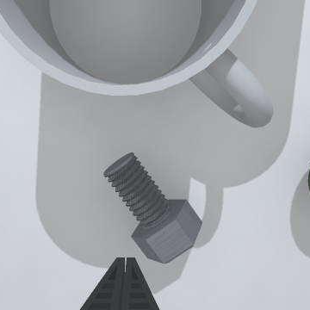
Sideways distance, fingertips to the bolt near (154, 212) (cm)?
1.2 cm to the right
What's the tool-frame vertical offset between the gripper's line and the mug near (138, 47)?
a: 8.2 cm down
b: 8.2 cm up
b
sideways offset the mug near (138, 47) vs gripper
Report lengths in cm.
0.4 cm to the right
